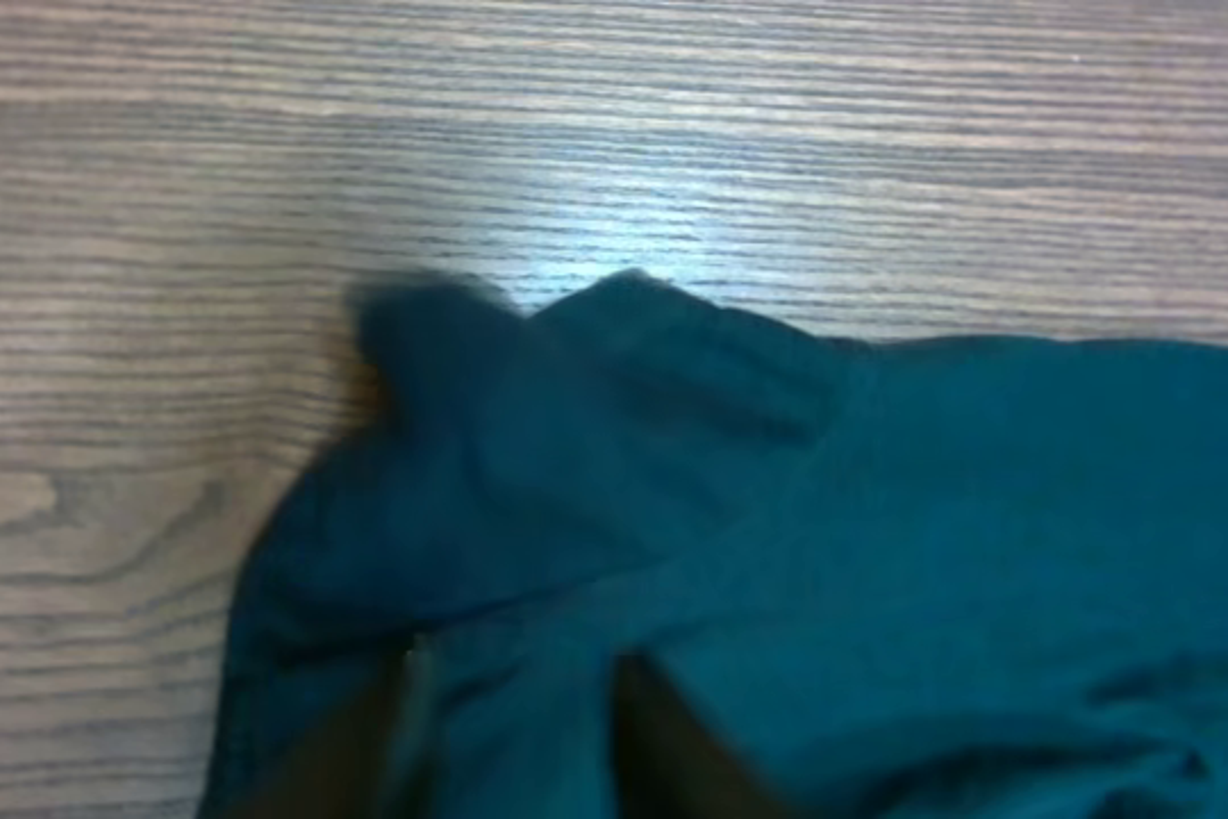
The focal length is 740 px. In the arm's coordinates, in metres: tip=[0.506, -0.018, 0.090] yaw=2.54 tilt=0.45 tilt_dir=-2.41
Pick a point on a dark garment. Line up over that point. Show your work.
Dark garment: at (903, 535)
Where the gripper would land: (482, 544)
Gap right in the picture ≈ 0.110 m
Gap up in the picture ≈ 0.000 m
Picture right, in the arm's axes = (cos(yaw), sin(yaw)) = (cos(2.54), sin(2.54)) = (-0.824, 0.566)
Picture up, in the arm's axes = (-sin(yaw), cos(yaw)) = (-0.566, -0.824)
Move = gap right × picture right + gap up × picture up = 0.110 × (-0.824, 0.566) + 0.000 × (-0.566, -0.824) = (-0.091, 0.062) m
Goal = tip + move = (0.506, -0.018) + (-0.091, 0.062) = (0.415, 0.044) m
Distance to move = √((-0.091)² + 0.062²) = 0.110 m
Already lined up (within 0.02 m)? 0.110 ≥ 0.02, so no
